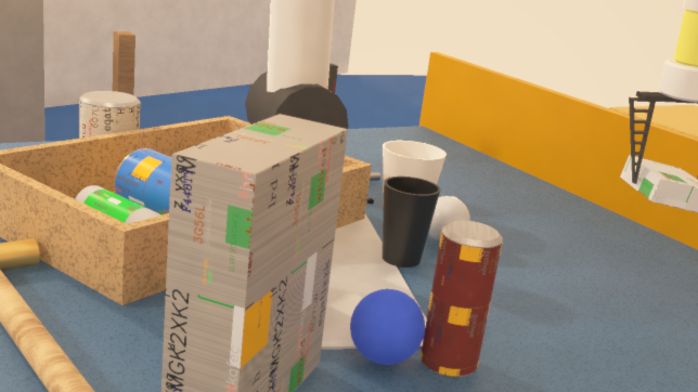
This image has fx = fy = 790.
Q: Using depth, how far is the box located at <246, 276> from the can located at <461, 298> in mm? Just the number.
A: 227
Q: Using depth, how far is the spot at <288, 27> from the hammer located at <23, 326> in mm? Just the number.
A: 326
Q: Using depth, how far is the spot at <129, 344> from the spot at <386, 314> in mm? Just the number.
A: 224
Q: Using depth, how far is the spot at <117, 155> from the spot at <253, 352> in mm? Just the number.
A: 537
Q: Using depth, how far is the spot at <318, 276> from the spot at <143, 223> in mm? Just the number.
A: 206
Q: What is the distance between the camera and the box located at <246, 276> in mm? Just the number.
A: 514
